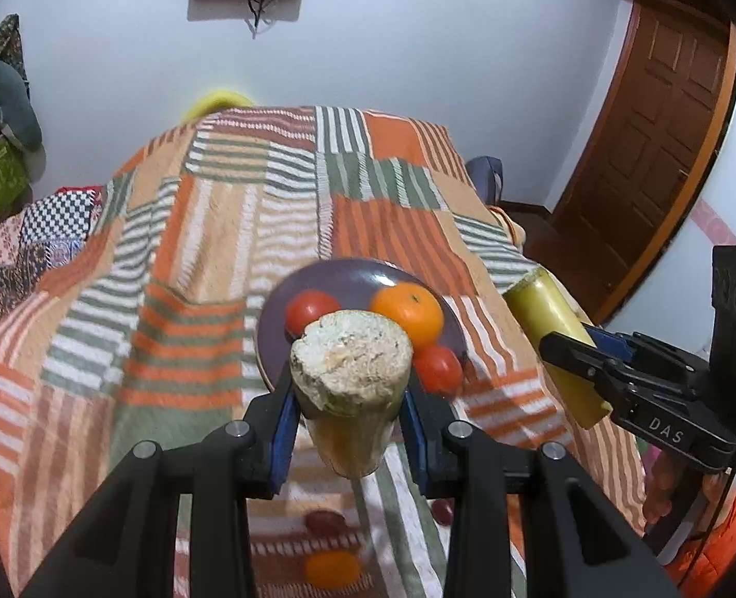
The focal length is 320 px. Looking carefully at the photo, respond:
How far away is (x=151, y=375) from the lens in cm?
22.0

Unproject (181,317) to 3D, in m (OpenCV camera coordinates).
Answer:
(-0.178, 0.019, 0.268)

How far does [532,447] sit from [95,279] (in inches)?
19.29

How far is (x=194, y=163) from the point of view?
0.367 m

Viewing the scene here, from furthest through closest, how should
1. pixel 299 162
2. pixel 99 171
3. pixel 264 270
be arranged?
pixel 99 171
pixel 299 162
pixel 264 270

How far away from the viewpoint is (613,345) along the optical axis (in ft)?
0.543

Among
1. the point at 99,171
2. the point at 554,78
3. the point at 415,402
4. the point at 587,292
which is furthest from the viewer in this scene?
the point at 587,292

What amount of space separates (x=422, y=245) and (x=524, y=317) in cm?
25.4

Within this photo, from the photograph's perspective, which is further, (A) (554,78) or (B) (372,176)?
(A) (554,78)

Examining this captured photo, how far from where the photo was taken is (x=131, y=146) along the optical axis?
0.920 m

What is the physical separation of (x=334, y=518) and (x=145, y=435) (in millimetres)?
154

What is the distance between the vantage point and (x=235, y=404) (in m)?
0.220

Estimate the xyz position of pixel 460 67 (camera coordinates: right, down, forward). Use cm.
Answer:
(44.0, -104.8, 112.5)

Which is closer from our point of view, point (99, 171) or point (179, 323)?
point (179, 323)

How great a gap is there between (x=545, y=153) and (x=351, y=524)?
7.105 feet

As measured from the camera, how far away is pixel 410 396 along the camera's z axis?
0.097 meters

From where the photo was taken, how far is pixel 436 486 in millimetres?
67

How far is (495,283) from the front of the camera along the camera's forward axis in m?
0.396

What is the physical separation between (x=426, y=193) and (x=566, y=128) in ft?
5.997

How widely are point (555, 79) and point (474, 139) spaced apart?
2.263 feet

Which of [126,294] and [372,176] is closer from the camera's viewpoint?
[126,294]

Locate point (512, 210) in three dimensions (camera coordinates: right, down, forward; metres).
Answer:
(1.000, -0.594, 1.960)

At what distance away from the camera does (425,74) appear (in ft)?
3.681
